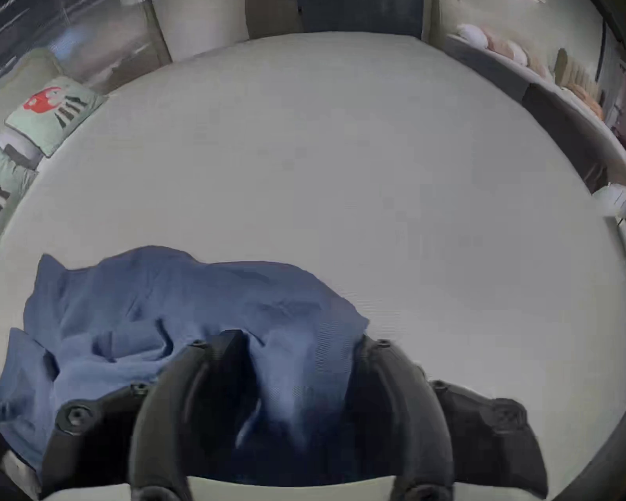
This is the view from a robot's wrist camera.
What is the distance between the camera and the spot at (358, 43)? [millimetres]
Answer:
428 mm.
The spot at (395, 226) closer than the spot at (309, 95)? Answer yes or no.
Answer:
Yes.
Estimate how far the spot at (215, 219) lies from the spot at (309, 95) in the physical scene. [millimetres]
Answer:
215 mm.
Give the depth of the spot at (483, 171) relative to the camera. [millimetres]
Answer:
173 mm.
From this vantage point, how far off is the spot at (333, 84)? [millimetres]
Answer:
268 mm.
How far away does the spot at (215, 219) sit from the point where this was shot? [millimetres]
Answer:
160 mm.
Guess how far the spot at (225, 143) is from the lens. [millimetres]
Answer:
207 mm.
